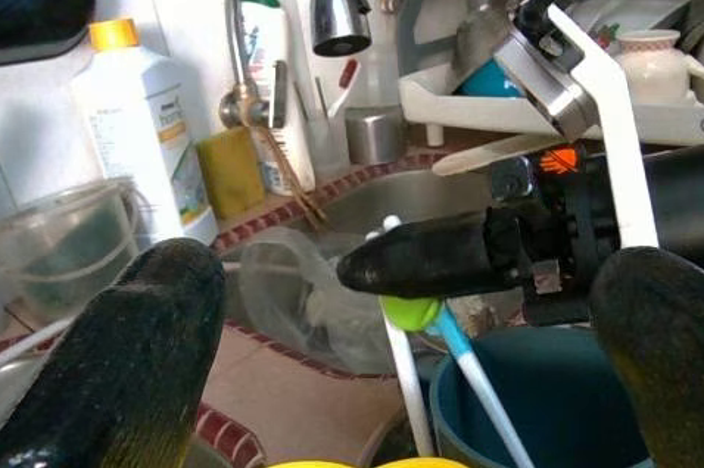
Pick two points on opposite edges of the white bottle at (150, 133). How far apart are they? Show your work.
Actual size ≈ 8.4 cm
Opposite edges: (96, 149), (186, 123)
Size in pixels = √((186 − 96)² + (149 − 123)²) = 94 px
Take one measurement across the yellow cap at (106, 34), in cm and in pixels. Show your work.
Actual size ≈ 3.8 cm
Opposite edges: (90, 37), (135, 31)
Size in pixels = √((135 − 90)² + (37 − 31)²) = 45 px
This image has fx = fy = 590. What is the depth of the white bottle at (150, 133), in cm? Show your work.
Depth = focal length × actual size ÷ size in pixels = 590 × 8.4 ÷ 94 = 52.7 cm
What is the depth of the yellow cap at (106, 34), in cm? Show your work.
Depth = focal length × actual size ÷ size in pixels = 590 × 3.8 ÷ 45 = 49.8 cm
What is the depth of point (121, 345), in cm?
6.7
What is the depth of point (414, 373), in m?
0.24
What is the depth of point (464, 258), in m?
0.21
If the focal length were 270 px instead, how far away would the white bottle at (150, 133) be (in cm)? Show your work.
Depth = focal length × actual size ÷ size in pixels = 270 × 8.4 ÷ 94 = 24.1 cm
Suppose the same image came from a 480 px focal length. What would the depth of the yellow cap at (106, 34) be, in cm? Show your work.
Depth = focal length × actual size ÷ size in pixels = 480 × 3.8 ÷ 45 = 40.5 cm
